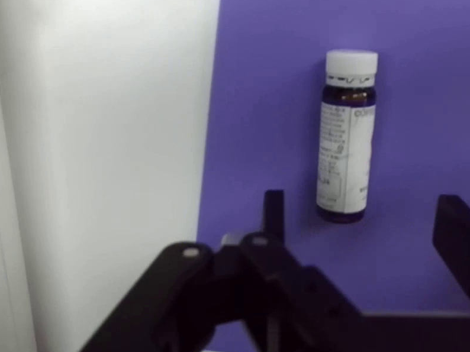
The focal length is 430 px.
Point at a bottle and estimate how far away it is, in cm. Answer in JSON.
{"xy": [348, 99], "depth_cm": 18.3}
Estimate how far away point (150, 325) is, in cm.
8.9
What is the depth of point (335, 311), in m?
0.088
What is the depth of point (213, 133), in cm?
20.7
